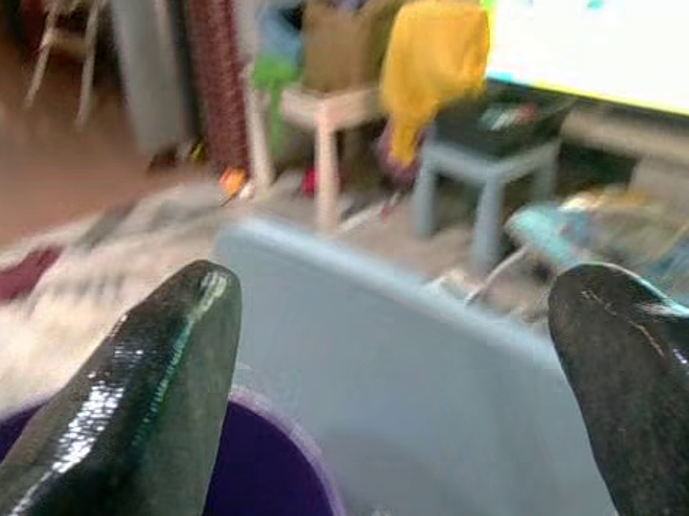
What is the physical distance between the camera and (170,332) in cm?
7.2

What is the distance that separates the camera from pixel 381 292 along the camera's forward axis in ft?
1.282

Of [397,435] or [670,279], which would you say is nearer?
[397,435]

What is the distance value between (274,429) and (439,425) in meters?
0.110

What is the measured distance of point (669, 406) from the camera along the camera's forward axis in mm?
68

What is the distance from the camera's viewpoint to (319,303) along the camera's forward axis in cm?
43.5

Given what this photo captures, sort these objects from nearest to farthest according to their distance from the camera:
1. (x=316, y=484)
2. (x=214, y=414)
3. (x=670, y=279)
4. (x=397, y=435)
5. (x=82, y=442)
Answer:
(x=82, y=442)
(x=214, y=414)
(x=316, y=484)
(x=397, y=435)
(x=670, y=279)

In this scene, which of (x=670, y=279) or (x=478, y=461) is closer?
(x=478, y=461)

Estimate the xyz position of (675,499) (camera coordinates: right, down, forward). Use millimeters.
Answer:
(37, 27, 67)

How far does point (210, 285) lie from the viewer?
0.289 feet

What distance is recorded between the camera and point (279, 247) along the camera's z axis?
450mm

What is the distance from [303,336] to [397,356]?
0.297ft

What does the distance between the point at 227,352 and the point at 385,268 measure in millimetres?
319

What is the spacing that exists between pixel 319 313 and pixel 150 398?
1.230ft

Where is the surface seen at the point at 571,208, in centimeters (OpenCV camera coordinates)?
(45.8, -10.0, 118.6)

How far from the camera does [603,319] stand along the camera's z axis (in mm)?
83

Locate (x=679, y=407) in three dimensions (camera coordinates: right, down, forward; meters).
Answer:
(0.038, 0.017, 0.066)

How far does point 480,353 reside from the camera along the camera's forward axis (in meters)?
0.347

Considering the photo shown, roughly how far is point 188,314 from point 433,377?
317 mm

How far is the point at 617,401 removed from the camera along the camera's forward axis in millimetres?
79

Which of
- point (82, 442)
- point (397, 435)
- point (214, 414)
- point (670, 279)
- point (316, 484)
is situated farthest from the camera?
point (670, 279)
